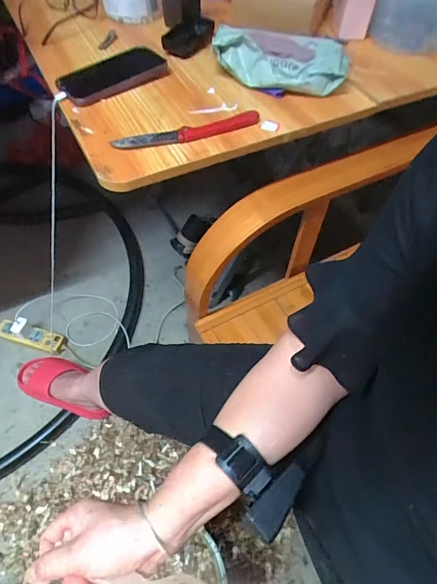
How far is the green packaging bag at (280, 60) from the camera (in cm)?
56.3
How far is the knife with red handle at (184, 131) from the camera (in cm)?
50.1
